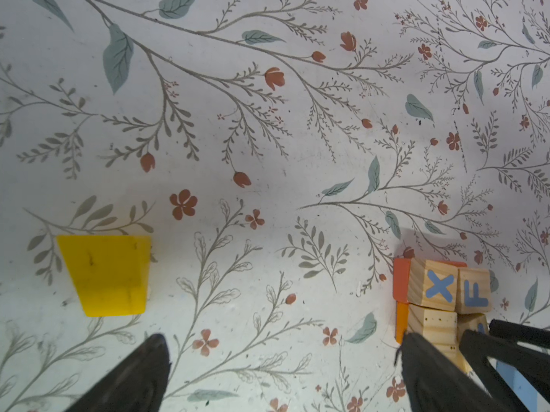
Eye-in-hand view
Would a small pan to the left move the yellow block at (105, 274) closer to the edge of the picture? no
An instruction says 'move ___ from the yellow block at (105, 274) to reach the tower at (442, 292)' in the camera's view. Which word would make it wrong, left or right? left
